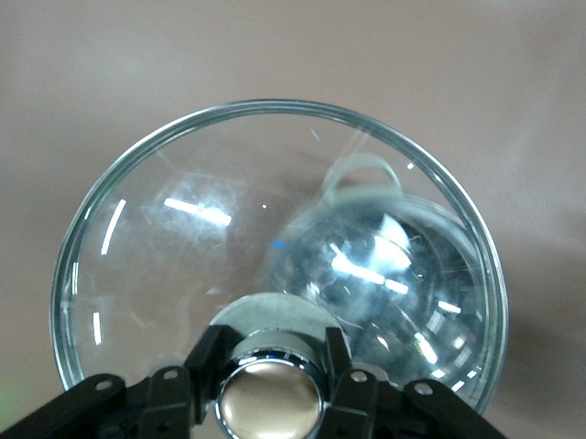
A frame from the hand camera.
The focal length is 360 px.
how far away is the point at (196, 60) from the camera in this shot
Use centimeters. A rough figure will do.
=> I'd estimate 45 cm.
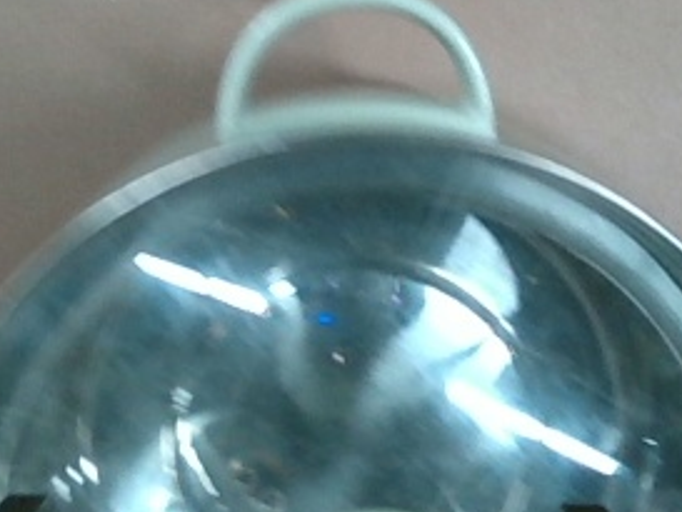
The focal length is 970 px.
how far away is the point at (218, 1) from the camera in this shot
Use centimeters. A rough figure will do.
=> I'd estimate 36 cm.
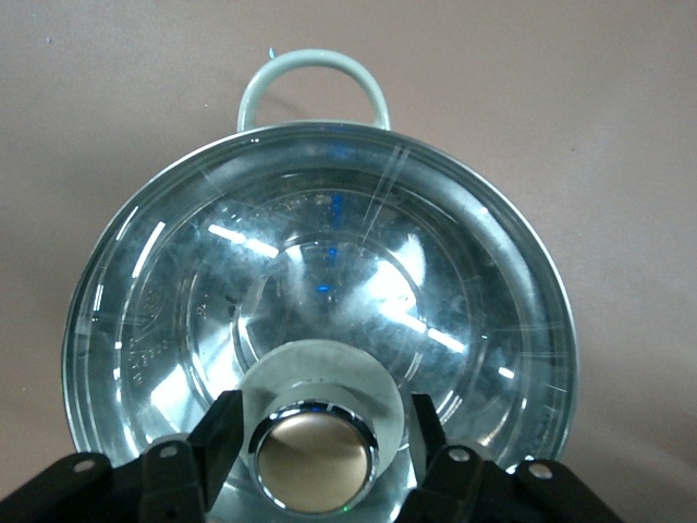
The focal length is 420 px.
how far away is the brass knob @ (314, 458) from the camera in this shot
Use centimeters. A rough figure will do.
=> I'd estimate 14 cm.
